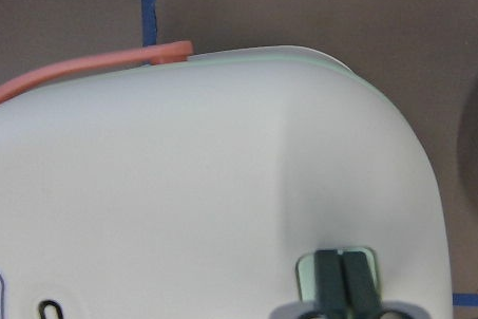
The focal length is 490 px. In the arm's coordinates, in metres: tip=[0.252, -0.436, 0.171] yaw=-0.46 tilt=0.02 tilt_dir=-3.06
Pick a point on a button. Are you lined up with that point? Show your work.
Button: pixel (308, 275)
Going straight down, the gripper lands at: (323, 154)
Offset right in the picture ≈ -0.010 m
Offset up in the picture ≈ 0.004 m
Picture right, in the arm's axes = (cos(yaw), sin(yaw)) = (cos(-0.46), sin(-0.46)) = (0.896, -0.444)
Picture up, in the arm's axes = (-sin(yaw), cos(yaw)) = (0.444, 0.896)
Move = offset right * picture right + offset up * picture up = -0.010 * (0.896, -0.444) + 0.004 * (0.444, 0.896) = (-0.007, 0.008) m
New position = tip + move = (0.252, -0.436) + (-0.007, 0.008) = (0.245, -0.428) m
Distance to move = sqrt((-0.007)^2 + 0.008^2) = 0.011 m
Lined up (within 0.02 m)? 0.011 < 0.02, so yes
